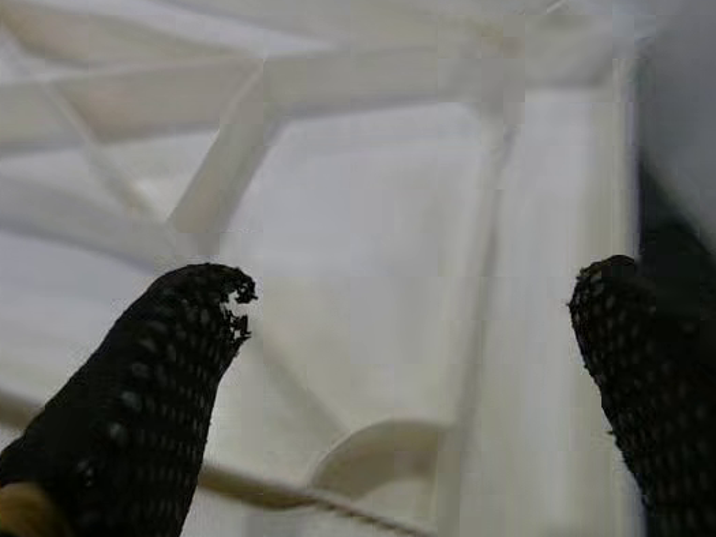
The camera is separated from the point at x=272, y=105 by 9.6 in.
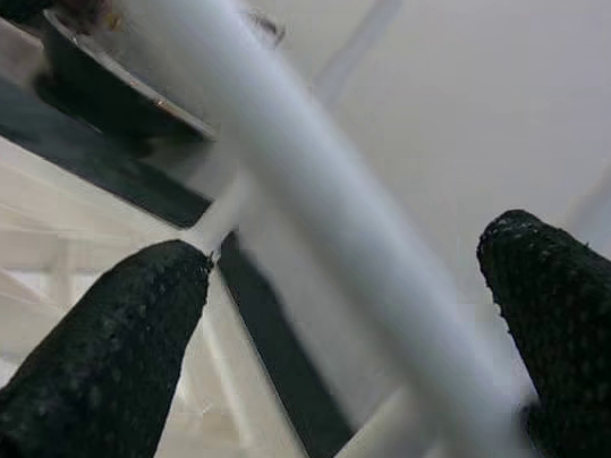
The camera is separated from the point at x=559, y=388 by 2.9 in.
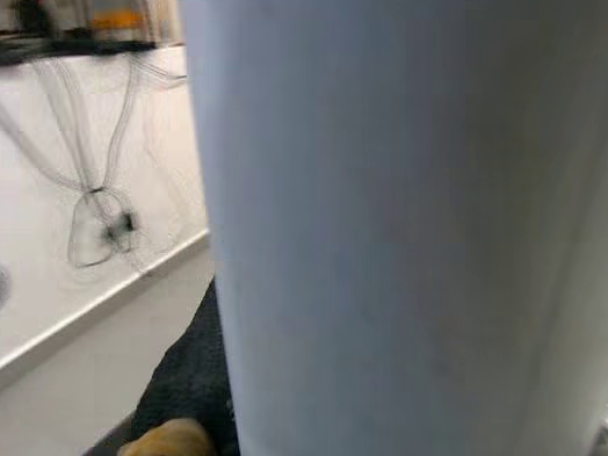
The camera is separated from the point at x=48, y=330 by 49.3 in.
